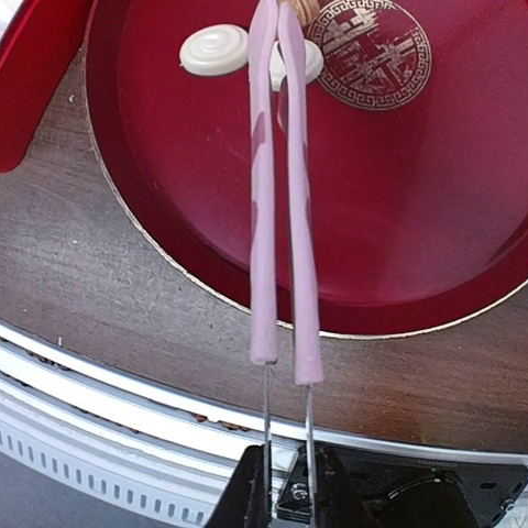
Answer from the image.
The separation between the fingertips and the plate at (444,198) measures 6 inches.
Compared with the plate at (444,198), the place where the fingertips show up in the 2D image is lower.
